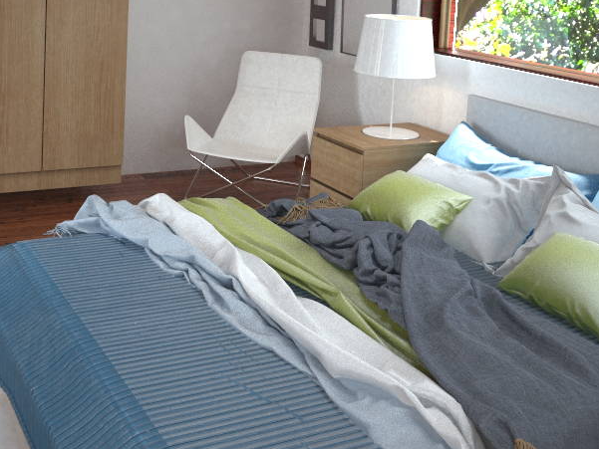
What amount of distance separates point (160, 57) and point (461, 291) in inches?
121

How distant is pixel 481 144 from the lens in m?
4.02

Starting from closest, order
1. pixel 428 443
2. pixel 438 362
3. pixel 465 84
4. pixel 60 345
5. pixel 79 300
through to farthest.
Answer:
pixel 428 443 < pixel 438 362 < pixel 60 345 < pixel 79 300 < pixel 465 84

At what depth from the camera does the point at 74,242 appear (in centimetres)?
326

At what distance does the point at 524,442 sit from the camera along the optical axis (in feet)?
6.65

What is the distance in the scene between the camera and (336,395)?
2311 millimetres

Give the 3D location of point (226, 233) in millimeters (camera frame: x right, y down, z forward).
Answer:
(-263, 32, 3216)

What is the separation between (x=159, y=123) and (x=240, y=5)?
0.90 m

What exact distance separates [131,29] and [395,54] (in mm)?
1745

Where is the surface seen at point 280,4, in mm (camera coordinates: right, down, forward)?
(-110, -1395, 5480)

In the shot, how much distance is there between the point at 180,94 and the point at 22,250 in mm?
2353

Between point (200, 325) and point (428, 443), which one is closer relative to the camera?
point (428, 443)

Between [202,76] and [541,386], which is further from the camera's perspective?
[202,76]

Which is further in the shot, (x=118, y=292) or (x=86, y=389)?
(x=118, y=292)

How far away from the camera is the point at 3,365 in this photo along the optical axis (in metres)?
2.70

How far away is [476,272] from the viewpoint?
10.8 feet

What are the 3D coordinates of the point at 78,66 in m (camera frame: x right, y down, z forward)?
(-1.13, -0.79, 4.33)

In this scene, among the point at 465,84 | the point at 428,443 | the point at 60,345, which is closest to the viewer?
the point at 428,443

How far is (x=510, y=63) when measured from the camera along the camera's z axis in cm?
420

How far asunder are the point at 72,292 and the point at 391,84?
2.59 m

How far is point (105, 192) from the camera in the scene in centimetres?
491

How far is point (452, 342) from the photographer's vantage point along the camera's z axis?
2.38 meters

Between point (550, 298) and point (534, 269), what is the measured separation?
4.6 inches
